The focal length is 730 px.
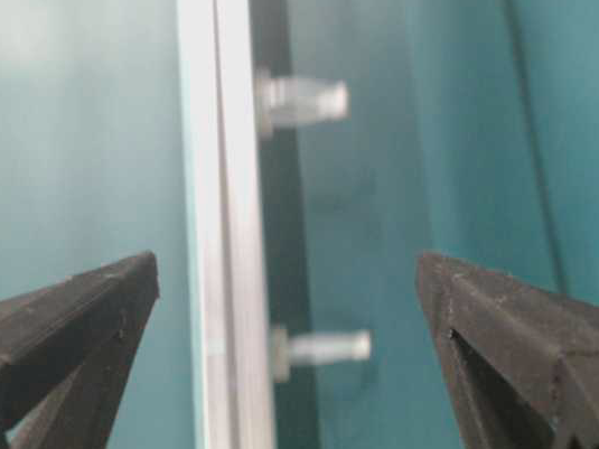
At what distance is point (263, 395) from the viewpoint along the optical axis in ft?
1.03

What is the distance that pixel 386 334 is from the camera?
0.37 m

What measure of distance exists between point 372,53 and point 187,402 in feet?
0.71

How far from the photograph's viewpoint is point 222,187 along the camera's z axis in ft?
1.11

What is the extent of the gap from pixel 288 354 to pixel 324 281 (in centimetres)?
4.3

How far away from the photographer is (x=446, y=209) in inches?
15.37

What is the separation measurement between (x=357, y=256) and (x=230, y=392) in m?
0.11

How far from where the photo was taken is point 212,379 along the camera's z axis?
314mm

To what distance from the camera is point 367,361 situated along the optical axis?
0.37 metres

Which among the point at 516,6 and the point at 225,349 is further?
the point at 516,6

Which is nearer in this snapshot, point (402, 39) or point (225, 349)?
point (225, 349)

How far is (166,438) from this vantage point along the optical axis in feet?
1.16

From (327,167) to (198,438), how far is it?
6.13 inches

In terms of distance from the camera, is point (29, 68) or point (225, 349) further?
point (29, 68)

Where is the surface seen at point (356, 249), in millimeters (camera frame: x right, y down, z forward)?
(30, 13, 383)

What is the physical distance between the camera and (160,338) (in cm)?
36.7

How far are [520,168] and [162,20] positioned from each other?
0.714ft

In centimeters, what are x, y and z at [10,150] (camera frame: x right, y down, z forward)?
(-15.8, -4.0, 39.3)

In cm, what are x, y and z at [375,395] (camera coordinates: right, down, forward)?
(3.8, 8.5, 36.2)

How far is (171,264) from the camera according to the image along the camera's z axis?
1.238 ft

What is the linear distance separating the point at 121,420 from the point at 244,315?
9.0 centimetres
